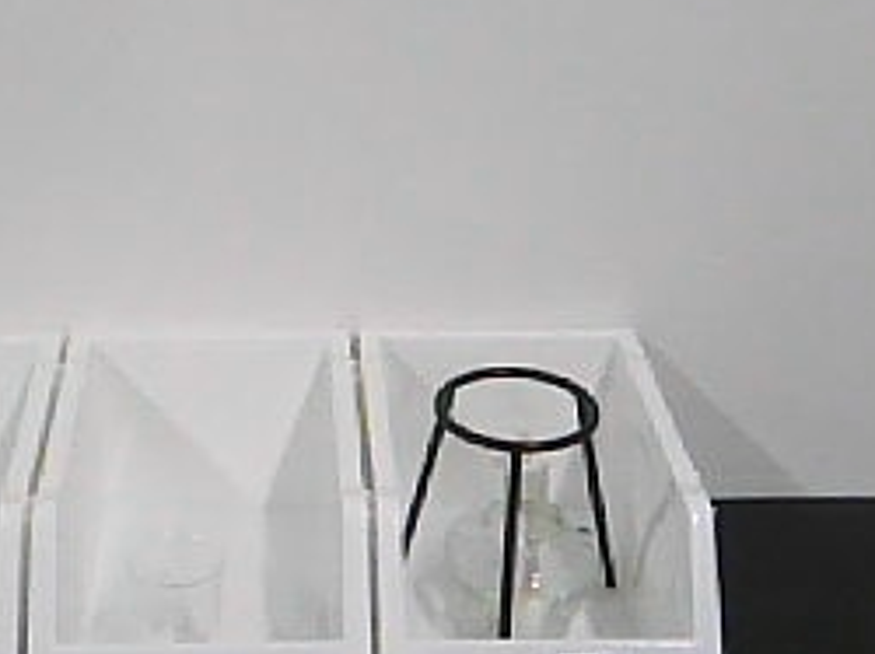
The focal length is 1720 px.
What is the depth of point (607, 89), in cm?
89.9
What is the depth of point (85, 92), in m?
0.894
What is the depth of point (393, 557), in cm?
78.3
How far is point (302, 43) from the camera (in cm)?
89.1
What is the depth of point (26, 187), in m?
0.915
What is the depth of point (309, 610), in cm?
90.6
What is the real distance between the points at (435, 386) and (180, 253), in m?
0.159
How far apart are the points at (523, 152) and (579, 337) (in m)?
0.111
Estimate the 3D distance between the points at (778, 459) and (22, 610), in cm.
45.8
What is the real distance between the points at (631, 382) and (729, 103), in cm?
15.8
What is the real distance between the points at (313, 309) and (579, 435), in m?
0.163
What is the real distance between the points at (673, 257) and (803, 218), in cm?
7.2
